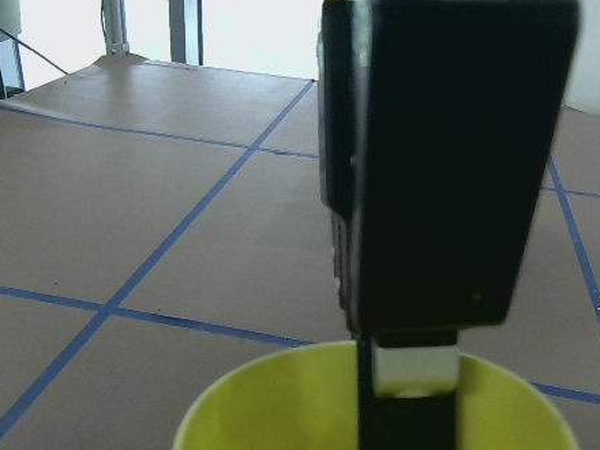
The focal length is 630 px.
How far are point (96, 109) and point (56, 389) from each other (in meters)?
0.612

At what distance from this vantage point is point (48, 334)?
18.68 inches

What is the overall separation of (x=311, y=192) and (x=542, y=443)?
0.612 metres

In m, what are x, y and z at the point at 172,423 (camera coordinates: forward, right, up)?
(0.401, -0.082, -0.127)

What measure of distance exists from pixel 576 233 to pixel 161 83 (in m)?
0.722

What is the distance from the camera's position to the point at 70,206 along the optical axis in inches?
26.24

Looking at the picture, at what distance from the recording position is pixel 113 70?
3.800ft

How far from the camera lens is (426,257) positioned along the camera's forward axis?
0.117 metres

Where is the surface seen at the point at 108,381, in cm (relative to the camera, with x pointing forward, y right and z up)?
(43.3, -13.1, -10.7)

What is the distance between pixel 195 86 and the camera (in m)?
1.098

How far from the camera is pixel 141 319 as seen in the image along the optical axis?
1.636 ft

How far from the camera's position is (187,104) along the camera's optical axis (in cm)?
100.8

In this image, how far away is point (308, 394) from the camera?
0.159 metres

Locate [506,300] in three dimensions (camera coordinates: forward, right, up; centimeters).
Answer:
(12.1, 4.0, -1.5)

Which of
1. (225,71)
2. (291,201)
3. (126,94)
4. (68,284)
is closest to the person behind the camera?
(68,284)

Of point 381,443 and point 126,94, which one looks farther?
point 126,94

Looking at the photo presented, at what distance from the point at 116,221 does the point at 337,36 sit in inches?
21.56

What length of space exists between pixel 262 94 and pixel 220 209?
0.447 metres

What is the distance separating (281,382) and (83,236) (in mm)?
499

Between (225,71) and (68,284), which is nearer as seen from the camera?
(68,284)

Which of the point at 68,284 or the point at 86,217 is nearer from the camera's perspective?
the point at 68,284

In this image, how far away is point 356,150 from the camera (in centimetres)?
11.5

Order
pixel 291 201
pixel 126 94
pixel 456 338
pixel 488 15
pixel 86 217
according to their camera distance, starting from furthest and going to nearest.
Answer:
1. pixel 126 94
2. pixel 291 201
3. pixel 86 217
4. pixel 456 338
5. pixel 488 15
